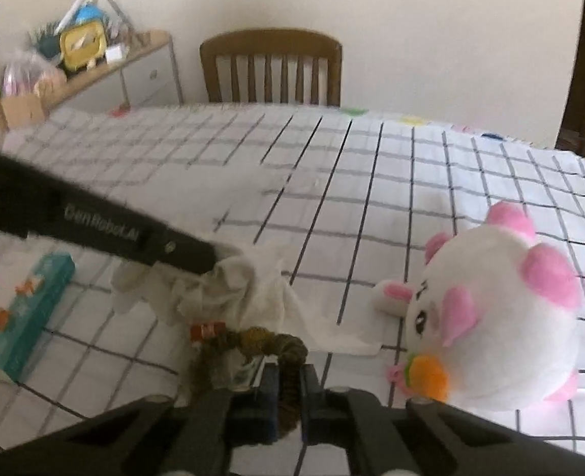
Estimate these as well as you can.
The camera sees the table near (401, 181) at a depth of 13.7 inches.
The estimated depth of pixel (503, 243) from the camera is 6.2 inches.
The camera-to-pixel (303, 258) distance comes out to 10.8 inches.
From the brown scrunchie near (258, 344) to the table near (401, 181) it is 9.9 inches.
